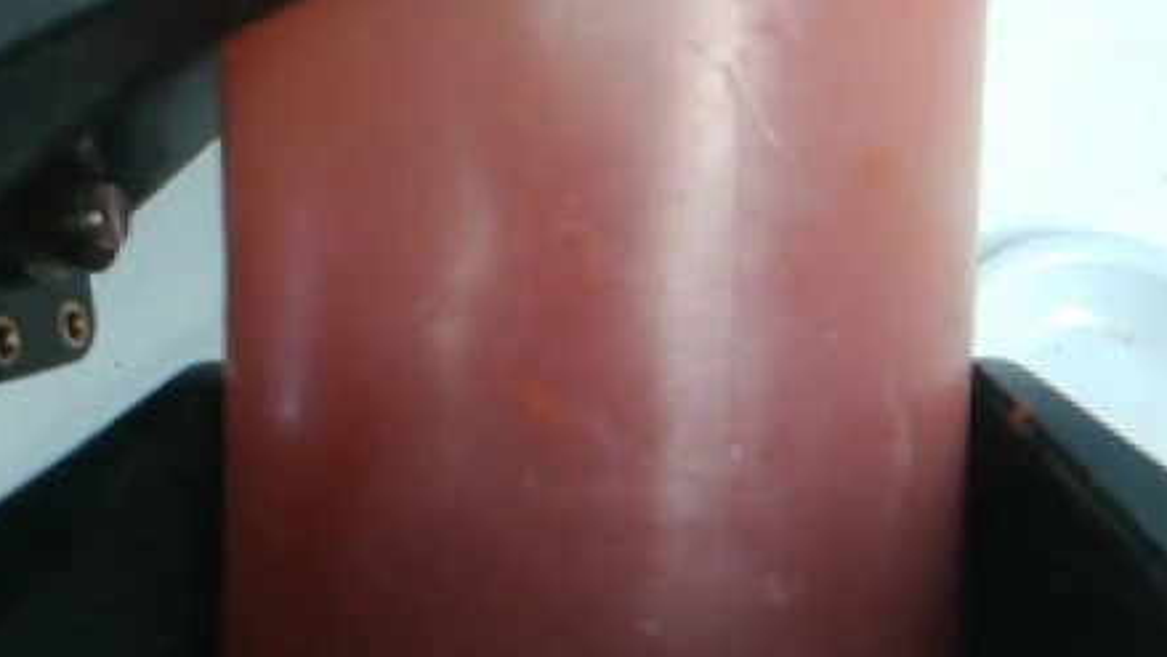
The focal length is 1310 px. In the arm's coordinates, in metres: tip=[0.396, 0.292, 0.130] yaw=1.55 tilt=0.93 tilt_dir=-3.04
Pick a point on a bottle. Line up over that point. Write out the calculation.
Bottle: pixel (610, 368)
Where the gripper would land: (597, 523)
Gap right in the image ≈ 0.006 m
Gap up in the image ≈ -0.001 m
Image right, in the arm's axes = (cos(yaw), sin(yaw)) = (cos(1.55), sin(1.55)) = (0.021, 1.000)
Image up, in the arm's axes = (-sin(yaw), cos(yaw)) = (-1.000, 0.021)
Move = gap right * image right + gap up * image up = 0.006 * (0.021, 1.000) + (-0.001) * (-1.000, 0.021) = (0.001, 0.006) m
New position = tip + move = (0.396, 0.292) + (0.001, 0.006) = (0.397, 0.298) m
Distance to move = sqrt(0.001^2 + 0.006^2) = 0.006 m
Already lined up (within 0.02 m)? 0.006 < 0.02, so yes
